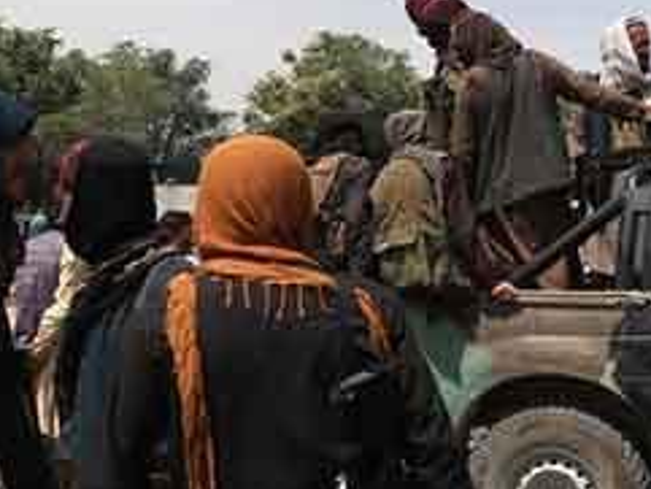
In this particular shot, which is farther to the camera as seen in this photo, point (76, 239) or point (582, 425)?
point (582, 425)

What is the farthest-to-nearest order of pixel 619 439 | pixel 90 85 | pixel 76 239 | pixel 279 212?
pixel 90 85, pixel 619 439, pixel 76 239, pixel 279 212

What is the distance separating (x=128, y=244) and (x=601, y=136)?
13.8 ft

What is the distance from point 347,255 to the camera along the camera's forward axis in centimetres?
752

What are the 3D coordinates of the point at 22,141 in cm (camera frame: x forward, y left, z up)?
(363, 66, 22)

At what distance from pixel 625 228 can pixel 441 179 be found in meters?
0.89

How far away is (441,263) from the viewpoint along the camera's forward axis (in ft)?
23.4

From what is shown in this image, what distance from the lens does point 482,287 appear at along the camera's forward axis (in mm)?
7257

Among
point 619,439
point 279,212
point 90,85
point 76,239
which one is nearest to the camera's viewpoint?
point 279,212

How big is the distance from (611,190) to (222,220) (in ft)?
15.8

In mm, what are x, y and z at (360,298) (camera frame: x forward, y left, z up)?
(3147, -71, -108)

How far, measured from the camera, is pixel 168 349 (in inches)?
121

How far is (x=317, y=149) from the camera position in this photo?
8.34m

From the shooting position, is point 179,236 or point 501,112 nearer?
point 179,236

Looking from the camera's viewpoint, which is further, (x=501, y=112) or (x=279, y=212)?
(x=501, y=112)

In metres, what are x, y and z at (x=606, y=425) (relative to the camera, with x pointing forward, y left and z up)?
(6.94, -1.26, -0.82)

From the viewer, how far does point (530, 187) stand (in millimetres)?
7263

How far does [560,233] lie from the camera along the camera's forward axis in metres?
7.47

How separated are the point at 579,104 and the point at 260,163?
177 inches

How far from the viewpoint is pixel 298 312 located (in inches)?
119

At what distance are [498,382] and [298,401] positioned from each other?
165 inches

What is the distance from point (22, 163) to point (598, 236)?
4.38 meters

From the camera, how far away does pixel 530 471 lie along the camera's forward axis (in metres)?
7.04
